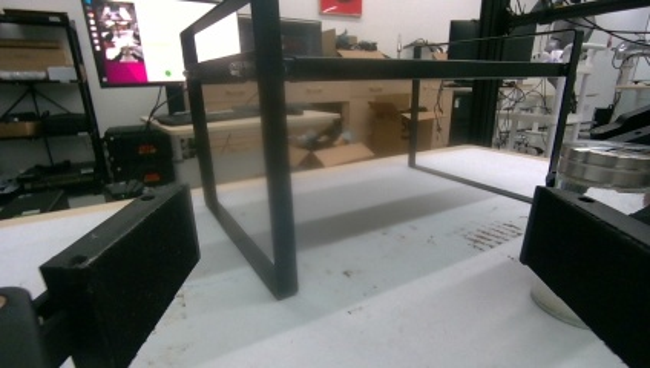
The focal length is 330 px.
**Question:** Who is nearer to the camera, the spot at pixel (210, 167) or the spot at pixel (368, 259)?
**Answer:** The spot at pixel (368, 259)

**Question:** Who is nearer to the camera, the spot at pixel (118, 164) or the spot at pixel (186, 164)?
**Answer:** The spot at pixel (186, 164)

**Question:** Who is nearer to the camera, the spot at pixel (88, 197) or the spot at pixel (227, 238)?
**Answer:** The spot at pixel (227, 238)

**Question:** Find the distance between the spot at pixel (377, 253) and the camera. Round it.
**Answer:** 27cm

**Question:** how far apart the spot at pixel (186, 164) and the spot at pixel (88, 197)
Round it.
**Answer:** 133cm

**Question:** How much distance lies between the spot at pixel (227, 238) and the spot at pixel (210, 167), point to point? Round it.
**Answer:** 8cm

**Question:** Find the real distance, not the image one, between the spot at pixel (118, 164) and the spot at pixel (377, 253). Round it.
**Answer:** 221cm

